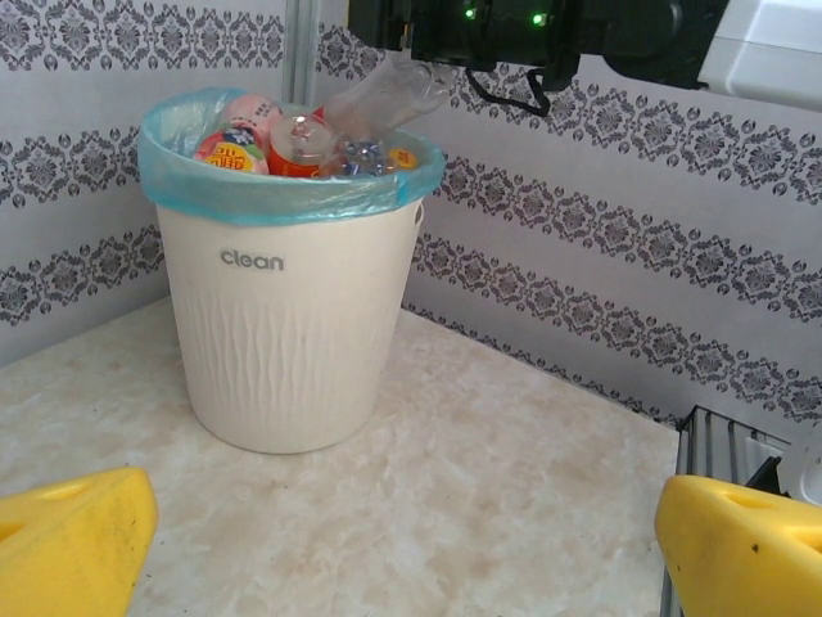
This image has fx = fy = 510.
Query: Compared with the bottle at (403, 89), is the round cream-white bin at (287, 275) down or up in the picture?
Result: down
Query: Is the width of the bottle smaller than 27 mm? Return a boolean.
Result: False
